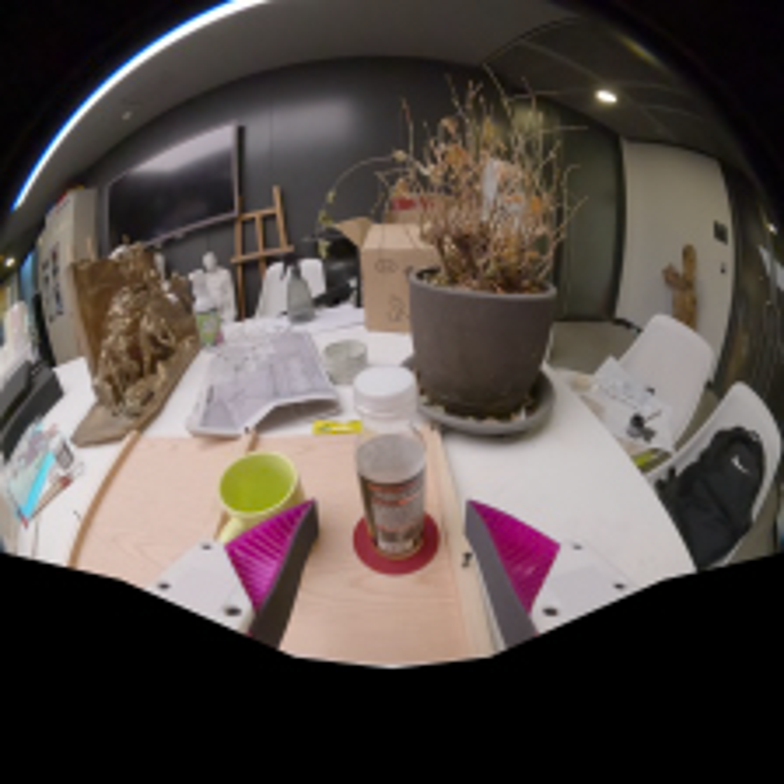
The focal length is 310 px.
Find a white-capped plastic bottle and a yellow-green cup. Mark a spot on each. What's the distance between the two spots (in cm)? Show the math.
White-capped plastic bottle: pixel (390, 449), depth ≈ 19.7 cm
Yellow-green cup: pixel (260, 484), depth ≈ 28.7 cm
Gap across the image ≈ 14.9 cm
Depth gap = 28.7 - 19.7 = 9.0 cm
Distance = sqrt(gap across the image^2 + depth gap^2) = sqrt(14.9^2 + 9.0^2) = 17.4 cm
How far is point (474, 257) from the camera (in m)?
0.386
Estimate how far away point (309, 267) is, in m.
1.569
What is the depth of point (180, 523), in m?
0.286
